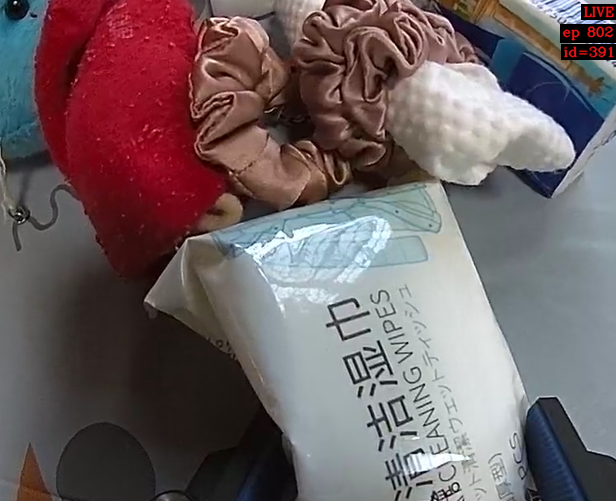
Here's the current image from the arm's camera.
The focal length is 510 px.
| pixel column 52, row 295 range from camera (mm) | 143 |
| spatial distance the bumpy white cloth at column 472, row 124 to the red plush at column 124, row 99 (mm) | 76 |
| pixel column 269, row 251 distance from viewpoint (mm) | 97 |
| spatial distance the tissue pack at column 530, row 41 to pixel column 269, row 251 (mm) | 86 |
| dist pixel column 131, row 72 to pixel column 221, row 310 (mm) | 58 |
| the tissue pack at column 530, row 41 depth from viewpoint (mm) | 116 |
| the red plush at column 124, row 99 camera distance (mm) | 105 |
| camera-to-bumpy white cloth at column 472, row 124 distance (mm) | 101 |
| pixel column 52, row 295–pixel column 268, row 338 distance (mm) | 89 |
